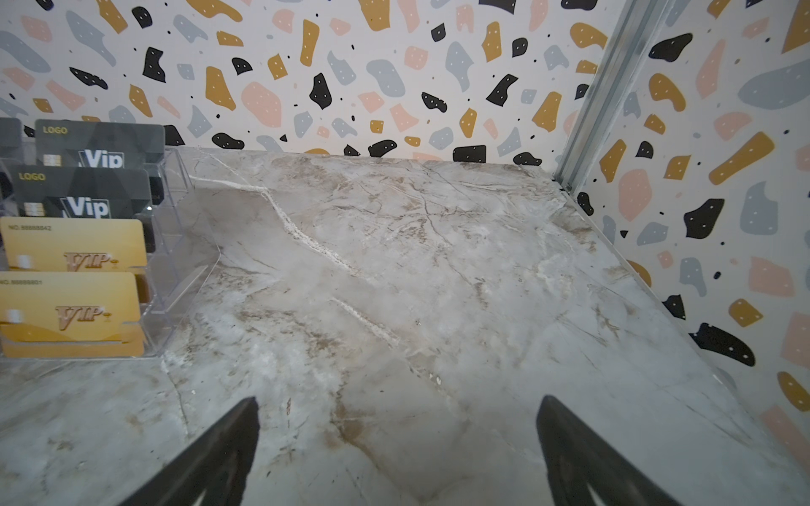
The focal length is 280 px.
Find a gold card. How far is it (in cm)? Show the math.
Position in the image: (77, 308)
Edges: (71, 272), (71, 343)
Apparent size = 343 − 272 = 71 px
True size ≈ 4.4 cm
Depth = focal length × true size ÷ apparent size = 280 × 4.4 ÷ 71 = 17.4 cm
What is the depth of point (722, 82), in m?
0.28
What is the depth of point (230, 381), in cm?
18.4
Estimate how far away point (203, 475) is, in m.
0.07
